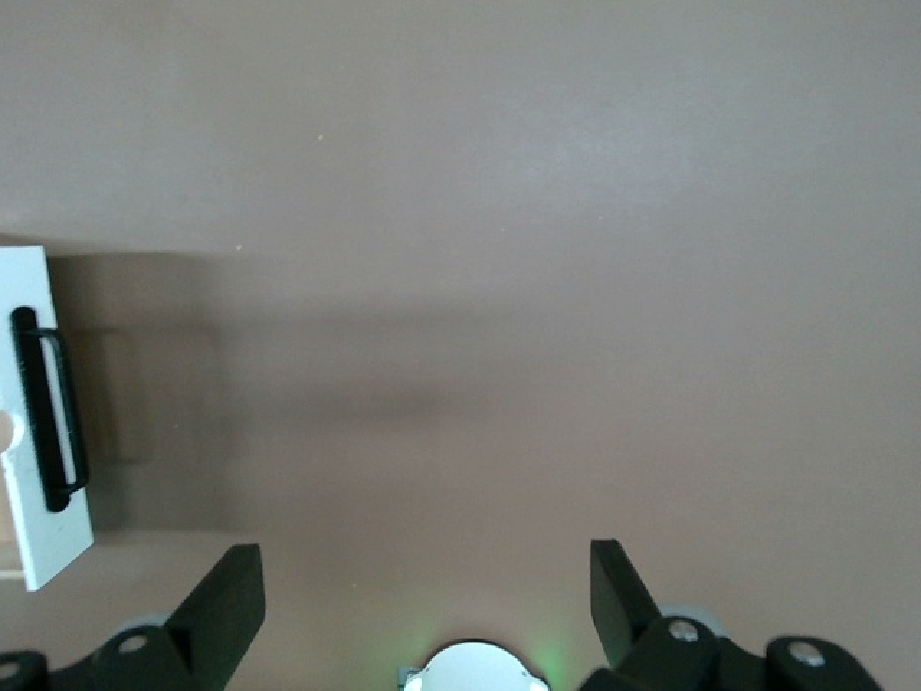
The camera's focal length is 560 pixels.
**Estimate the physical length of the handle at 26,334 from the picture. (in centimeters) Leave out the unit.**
19.3

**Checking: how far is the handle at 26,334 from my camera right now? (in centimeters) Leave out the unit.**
50.6

